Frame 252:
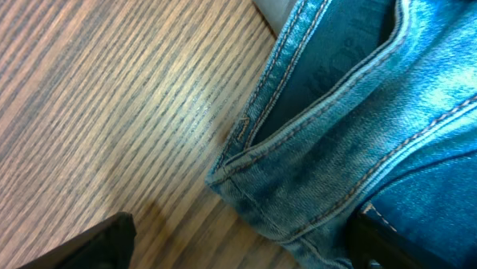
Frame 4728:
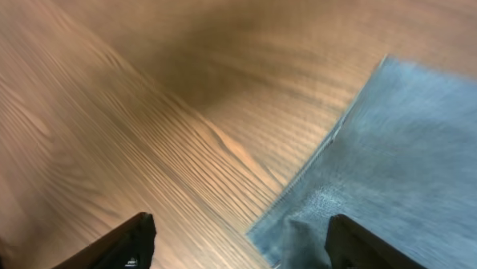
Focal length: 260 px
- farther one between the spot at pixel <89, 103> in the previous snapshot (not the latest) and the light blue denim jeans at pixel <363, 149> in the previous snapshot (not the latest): spot at pixel <89, 103> in the previous snapshot (not the latest)
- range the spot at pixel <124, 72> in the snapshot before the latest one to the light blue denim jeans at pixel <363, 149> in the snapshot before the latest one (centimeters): 10.0
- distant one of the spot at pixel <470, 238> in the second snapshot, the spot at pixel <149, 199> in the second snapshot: spot at pixel <149, 199> in the second snapshot
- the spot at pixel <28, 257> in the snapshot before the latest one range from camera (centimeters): 11.7
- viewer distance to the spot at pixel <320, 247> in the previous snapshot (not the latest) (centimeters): 8.9
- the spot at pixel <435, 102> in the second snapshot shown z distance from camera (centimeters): 21.7
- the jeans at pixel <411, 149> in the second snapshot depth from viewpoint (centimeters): 21.9
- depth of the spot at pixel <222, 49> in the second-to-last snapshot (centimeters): 11.3
